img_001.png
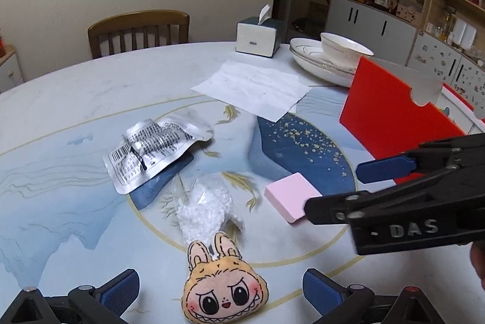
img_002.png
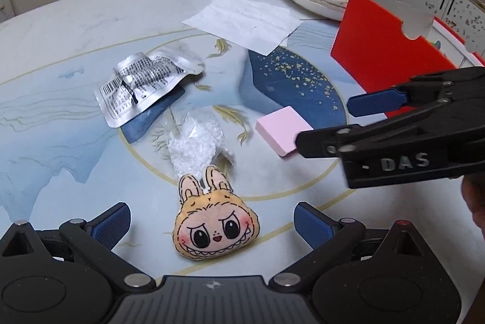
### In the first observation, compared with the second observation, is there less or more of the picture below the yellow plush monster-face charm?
less

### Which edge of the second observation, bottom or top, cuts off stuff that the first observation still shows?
top

